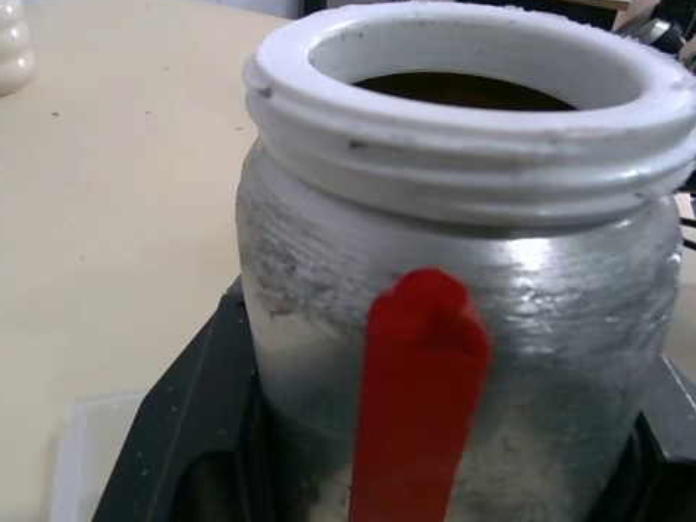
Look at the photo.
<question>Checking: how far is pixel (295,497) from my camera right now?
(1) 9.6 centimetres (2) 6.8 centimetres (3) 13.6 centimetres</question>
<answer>(2)</answer>
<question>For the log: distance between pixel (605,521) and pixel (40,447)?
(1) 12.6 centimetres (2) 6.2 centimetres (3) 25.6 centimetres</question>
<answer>(3)</answer>
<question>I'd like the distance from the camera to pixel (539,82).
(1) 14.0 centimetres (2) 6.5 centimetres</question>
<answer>(2)</answer>
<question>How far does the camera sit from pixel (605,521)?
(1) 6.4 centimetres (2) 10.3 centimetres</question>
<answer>(1)</answer>
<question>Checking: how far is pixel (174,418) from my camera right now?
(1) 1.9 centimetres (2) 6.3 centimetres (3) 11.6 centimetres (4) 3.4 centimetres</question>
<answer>(2)</answer>
